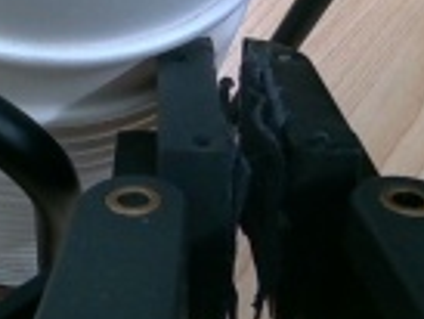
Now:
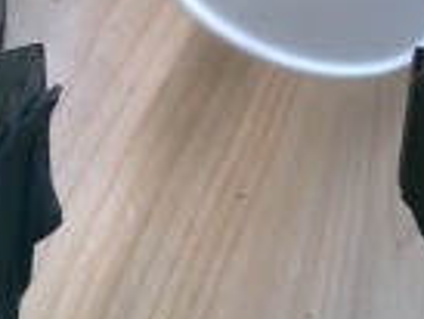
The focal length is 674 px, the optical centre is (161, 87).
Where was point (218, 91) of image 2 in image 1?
out of view
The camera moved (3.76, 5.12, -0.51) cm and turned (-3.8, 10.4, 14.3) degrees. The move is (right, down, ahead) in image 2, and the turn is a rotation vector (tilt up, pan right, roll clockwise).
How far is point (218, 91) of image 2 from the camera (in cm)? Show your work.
Same point in image 1: out of view, so can't triangulate
Depth ≈ 21.9 cm
